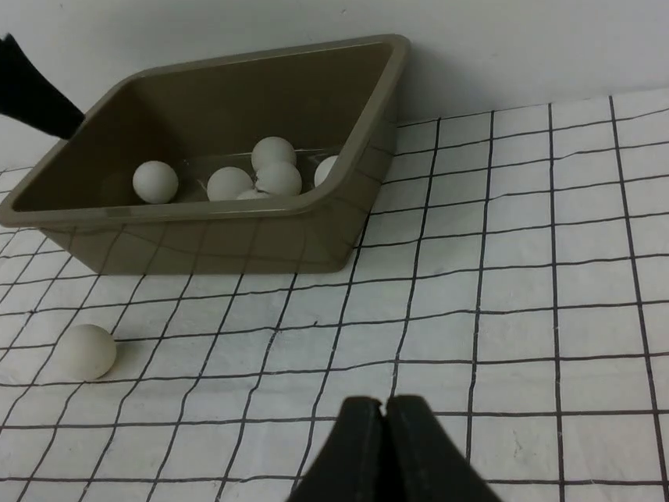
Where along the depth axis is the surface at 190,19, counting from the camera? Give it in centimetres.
approximately 65 centimetres
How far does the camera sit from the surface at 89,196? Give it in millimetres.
approximately 642 millimetres
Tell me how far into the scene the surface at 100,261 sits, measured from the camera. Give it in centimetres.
approximately 60 centimetres
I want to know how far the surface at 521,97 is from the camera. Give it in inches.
approximately 24 inches
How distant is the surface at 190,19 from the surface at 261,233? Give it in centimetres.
approximately 26 centimetres
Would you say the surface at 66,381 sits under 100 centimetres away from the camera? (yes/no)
yes
